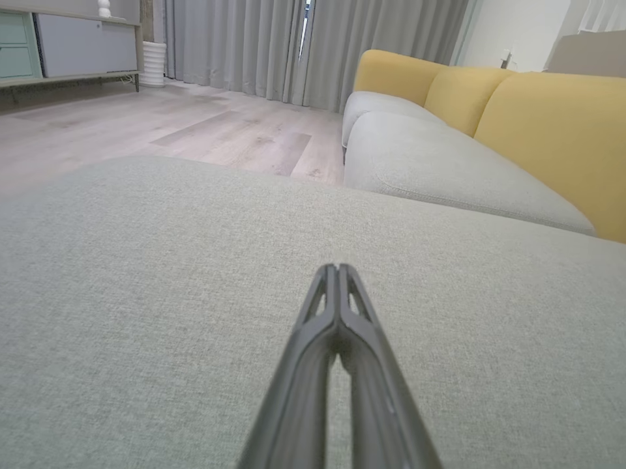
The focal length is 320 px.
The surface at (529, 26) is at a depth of 180 centimeters.
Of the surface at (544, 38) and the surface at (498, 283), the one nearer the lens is the surface at (498, 283).
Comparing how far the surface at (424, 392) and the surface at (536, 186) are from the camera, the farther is the surface at (536, 186).
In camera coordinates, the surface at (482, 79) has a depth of 161 centimeters.
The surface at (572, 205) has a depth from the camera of 74 centimeters.
